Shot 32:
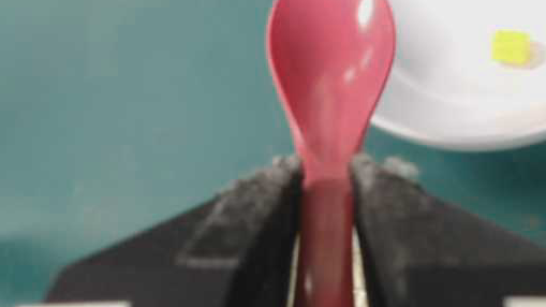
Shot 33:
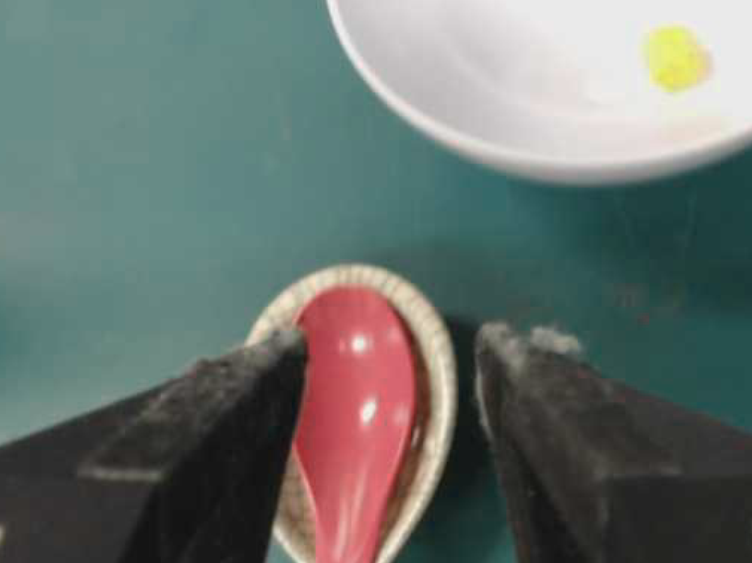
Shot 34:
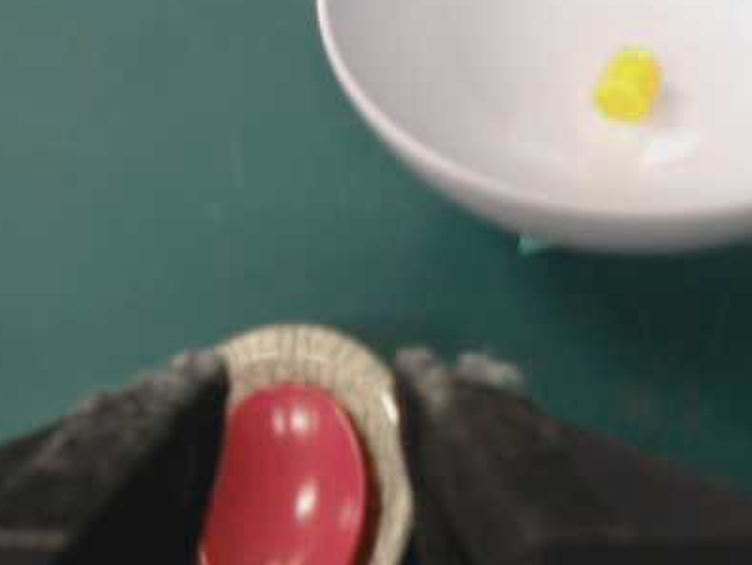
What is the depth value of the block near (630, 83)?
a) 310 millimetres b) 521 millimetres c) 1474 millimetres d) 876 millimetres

a

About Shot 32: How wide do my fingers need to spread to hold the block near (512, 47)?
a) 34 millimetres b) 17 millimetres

b

